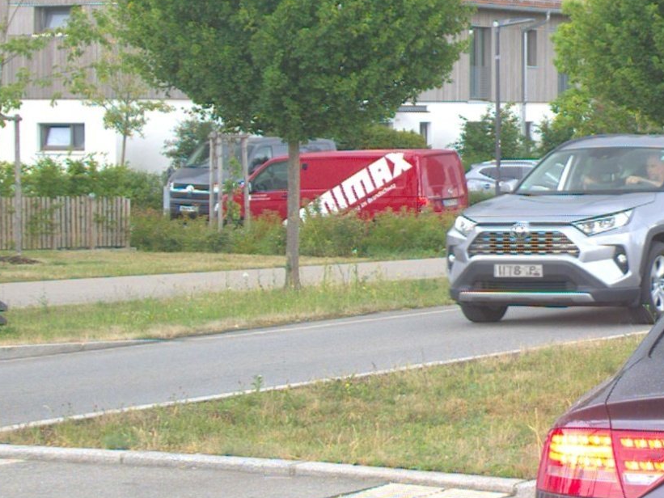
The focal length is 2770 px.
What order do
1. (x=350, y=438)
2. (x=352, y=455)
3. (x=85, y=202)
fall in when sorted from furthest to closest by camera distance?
(x=85, y=202) > (x=350, y=438) > (x=352, y=455)

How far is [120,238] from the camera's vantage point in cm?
4768

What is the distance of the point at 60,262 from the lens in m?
41.1

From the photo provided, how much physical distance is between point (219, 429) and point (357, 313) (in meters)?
11.8

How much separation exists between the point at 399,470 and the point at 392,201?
3970 centimetres

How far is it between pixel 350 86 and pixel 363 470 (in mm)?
19971

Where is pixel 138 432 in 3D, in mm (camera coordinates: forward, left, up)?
(14413, 1001, -941)

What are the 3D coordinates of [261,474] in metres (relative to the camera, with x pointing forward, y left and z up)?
(12.65, 0.32, -1.02)

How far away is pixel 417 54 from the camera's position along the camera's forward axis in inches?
1278

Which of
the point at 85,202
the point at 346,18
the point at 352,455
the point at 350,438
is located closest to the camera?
the point at 352,455

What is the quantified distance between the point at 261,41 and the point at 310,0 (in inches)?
44.0

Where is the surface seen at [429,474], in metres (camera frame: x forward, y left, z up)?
(12.46, -0.44, -1.00)

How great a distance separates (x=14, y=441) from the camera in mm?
13889

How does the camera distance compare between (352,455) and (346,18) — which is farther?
(346,18)

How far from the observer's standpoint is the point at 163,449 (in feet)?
43.9

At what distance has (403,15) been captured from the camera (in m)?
32.4

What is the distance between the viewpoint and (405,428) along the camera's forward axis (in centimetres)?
1416

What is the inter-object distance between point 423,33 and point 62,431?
18603 millimetres

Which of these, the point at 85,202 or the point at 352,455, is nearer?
the point at 352,455

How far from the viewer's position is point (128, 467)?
13061mm

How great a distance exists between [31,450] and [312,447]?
4.52 feet

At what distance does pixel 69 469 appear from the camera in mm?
13217
